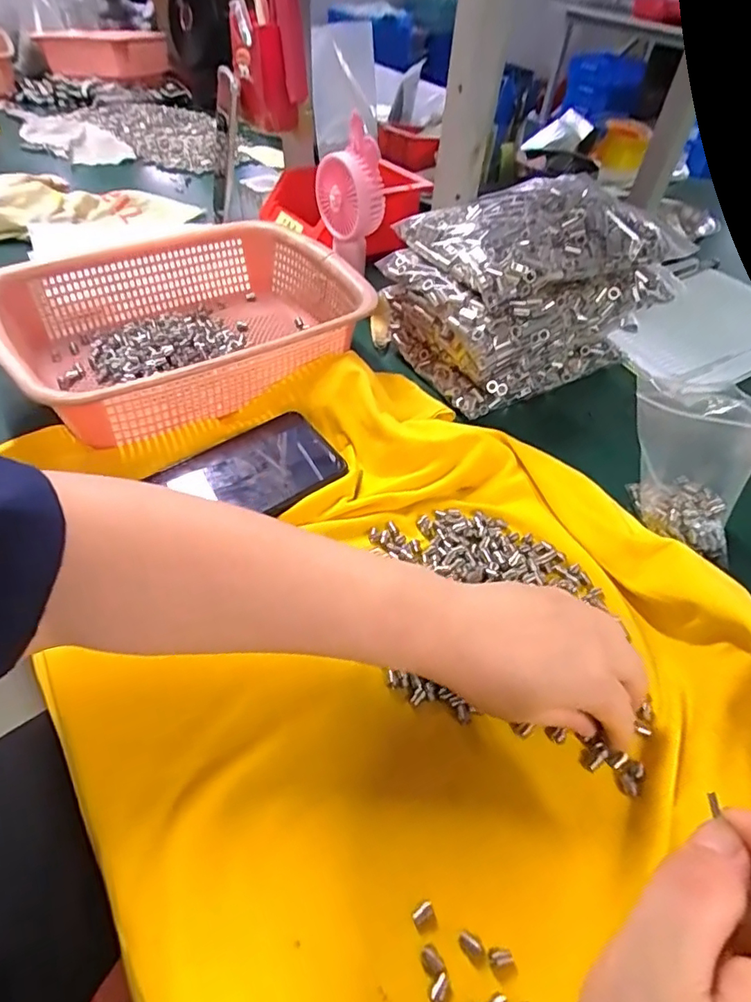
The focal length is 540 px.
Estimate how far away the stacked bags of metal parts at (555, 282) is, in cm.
50.4
